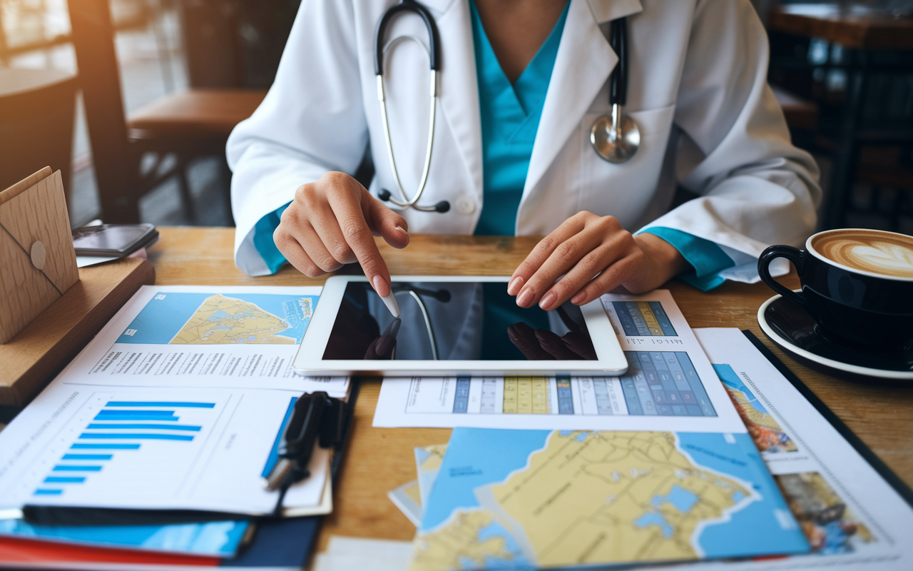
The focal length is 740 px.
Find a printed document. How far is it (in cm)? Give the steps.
Pixel: (584, 402)
Edge pixels: (376, 413), (713, 372)
Apparent size = √((713 - 376)² + (413 - 372)²) = 339 px
Actual size ≈ 23.4 cm
Distance = focal length · actual size / apparent size = 740 · 23.4 / 339 = 51.1 cm
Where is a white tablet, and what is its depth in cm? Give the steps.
Pixel: (453, 331)
Edge pixels: (308, 325), (617, 339)
Apparent size = √((617 - 308)² + (339 - 325)²) = 309 px
Actual size ≈ 24.0 cm
Distance = focal length · actual size / apparent size = 740 · 24.0 / 309 = 57.5 cm
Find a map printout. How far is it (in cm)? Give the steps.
Pixel: (599, 499)
Edge pixels: (426, 505), (782, 499)
Apparent size = √((782 - 426)² + (505 - 499)²) = 356 px
Actual size ≈ 20.3 cm
Distance = focal length · actual size / apparent size = 740 · 20.3 / 356 = 42.2 cm
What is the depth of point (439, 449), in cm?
46.6
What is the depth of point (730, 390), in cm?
52.0
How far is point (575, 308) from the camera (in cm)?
61.8
